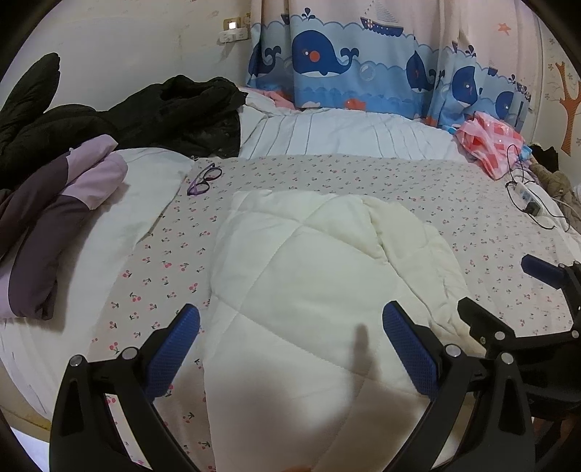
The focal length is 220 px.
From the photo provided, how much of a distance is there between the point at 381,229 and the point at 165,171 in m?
0.48

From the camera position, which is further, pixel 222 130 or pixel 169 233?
pixel 222 130

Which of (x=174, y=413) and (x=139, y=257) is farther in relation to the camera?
(x=139, y=257)

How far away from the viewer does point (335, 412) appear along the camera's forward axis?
3.92 inches

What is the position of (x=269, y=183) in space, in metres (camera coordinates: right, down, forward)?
(-0.052, -0.145, 0.522)

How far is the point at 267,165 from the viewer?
1.927ft

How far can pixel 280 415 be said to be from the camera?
10.2 cm

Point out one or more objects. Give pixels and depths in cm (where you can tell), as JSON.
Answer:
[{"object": "pink plastic bag", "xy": [490, 145]}, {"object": "cherry-print bedspread", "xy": [363, 178], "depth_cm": 53.6}, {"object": "purple jacket", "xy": [54, 217]}, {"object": "cream quilted jacket", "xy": [309, 275], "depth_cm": 15.9}, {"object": "whale curtain", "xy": [363, 65], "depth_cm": 72.3}]

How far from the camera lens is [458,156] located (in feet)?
2.07

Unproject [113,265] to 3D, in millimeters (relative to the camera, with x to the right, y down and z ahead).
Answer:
(-275, 33, 265)

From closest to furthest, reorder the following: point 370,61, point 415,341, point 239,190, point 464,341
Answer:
1. point 415,341
2. point 464,341
3. point 239,190
4. point 370,61

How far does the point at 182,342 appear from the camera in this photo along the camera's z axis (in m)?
0.09

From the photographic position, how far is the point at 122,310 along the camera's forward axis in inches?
9.37

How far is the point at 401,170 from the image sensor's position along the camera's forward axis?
56.4cm

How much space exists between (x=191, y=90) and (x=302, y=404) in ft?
2.60

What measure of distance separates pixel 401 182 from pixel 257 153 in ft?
1.39

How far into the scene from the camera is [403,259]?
0.607 feet
